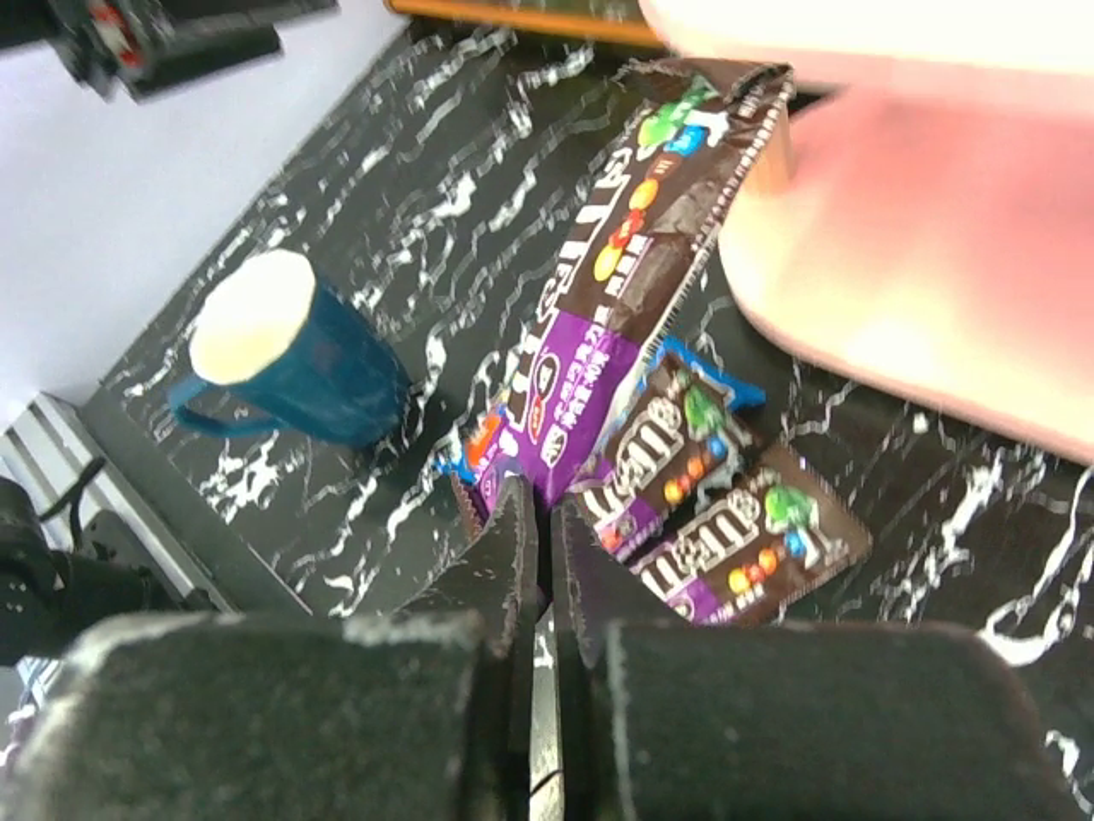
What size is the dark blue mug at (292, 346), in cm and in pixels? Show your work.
Physical size: about 11.1 cm
Endpoints: (191, 338), (394, 354)
Apparent size = sqrt((394 - 191)^2 + (354 - 338)^2) = 204 px
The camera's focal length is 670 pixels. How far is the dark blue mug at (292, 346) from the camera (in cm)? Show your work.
Depth = focal length * physical size / apparent size = 670 * 11.1 / 204 = 36.5 cm
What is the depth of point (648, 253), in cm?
13.5
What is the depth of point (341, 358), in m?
0.366
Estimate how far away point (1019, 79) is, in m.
0.151
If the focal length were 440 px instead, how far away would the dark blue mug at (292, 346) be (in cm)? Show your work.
Depth = focal length * physical size / apparent size = 440 * 11.1 / 204 = 23.9 cm
